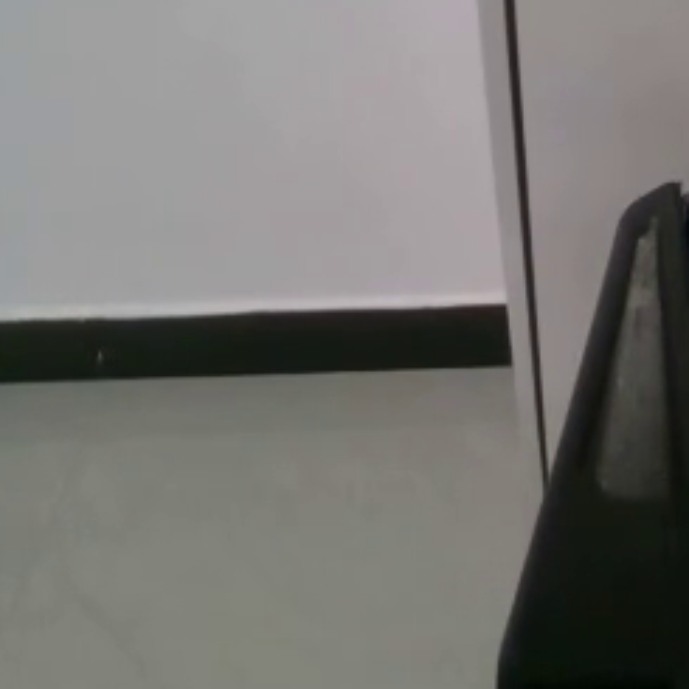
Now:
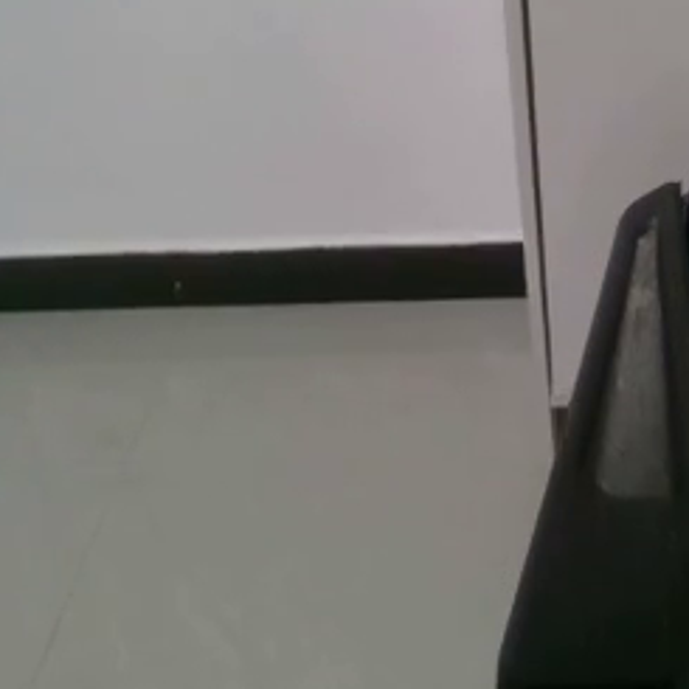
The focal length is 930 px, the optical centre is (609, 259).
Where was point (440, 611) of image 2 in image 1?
out of view
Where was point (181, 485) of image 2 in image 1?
[85, 618]
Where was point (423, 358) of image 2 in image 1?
[390, 448]
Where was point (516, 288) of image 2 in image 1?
[499, 357]
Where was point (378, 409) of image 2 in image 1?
[334, 515]
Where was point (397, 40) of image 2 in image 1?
[354, 66]
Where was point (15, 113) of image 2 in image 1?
out of view
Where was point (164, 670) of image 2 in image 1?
out of view
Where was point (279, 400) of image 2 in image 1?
[214, 504]
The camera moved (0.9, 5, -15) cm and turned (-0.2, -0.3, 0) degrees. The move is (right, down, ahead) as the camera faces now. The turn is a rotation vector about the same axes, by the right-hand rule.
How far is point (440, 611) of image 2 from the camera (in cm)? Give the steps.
Same point in image 1: out of view, so can't triangulate
Depth ≈ 69.2 cm
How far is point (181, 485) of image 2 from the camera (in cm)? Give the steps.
Same point in image 1: (85, 618)
Lens distortion: small
Corrected for the turn = (85, 618) rotated by (0.2, 0.3, 0) degrees = (92, 613)
Disparity in y = 613 − 485 = 128 px
Pixels from centre = 613 − 259 = 354 px
Depth = (focal length × move down − pixels from centre × move ahead) / disparity = (930 × 5 − 354 × (-15)) / 128 = (4650 − (-5310)) / 128 = 9960 / 128 = 77.8 cm
